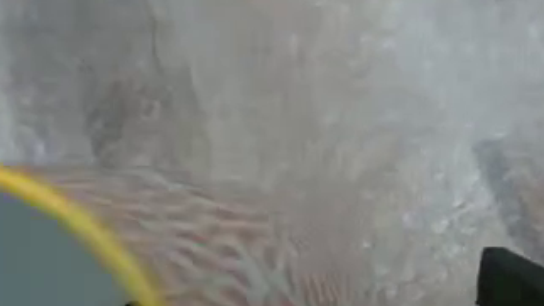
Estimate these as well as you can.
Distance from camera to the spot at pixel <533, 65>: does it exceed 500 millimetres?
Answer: No
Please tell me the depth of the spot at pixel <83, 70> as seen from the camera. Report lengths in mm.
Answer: 232 millimetres
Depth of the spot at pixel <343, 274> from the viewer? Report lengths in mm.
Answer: 187 millimetres
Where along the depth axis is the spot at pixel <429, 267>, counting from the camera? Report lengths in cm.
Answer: 18.6 centimetres
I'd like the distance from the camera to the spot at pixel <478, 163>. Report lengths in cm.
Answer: 19.7 centimetres
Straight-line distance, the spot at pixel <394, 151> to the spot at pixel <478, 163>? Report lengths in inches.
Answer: 1.2 inches
